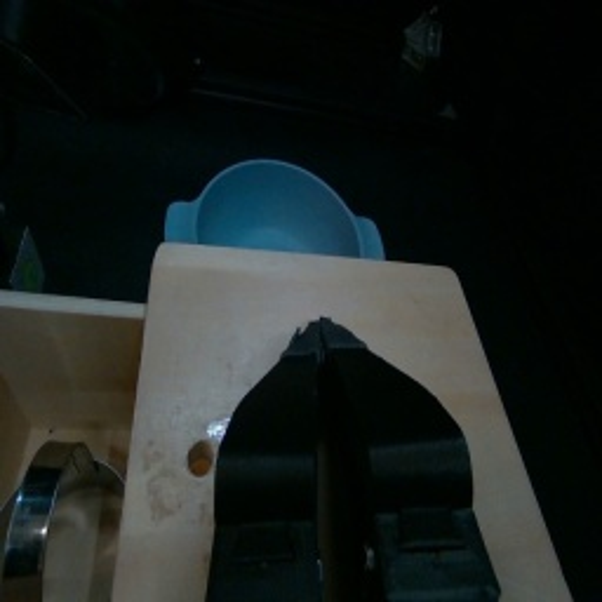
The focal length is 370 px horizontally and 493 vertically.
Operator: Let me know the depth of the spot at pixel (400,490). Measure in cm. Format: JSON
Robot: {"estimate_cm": 7.1}
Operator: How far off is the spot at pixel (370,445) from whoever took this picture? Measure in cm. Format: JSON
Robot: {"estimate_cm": 7.6}
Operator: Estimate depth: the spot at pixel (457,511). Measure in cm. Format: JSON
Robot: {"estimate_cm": 7.2}
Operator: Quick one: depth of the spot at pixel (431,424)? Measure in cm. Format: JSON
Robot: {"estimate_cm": 7.8}
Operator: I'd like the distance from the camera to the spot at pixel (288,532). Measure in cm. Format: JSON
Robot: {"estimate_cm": 7.1}
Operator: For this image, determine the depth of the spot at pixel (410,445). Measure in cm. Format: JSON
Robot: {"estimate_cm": 7.3}
